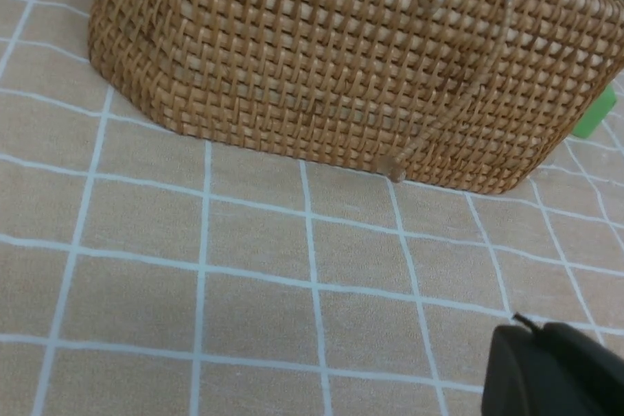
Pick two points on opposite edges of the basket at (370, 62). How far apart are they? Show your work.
Physical size ≈ 23.9 cm
Edge pixels: (101, 76), (614, 76)
Size in pixels = 614 − 101 = 513 px
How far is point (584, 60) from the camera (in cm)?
27.8
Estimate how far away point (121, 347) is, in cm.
20.8
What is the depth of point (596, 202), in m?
0.376
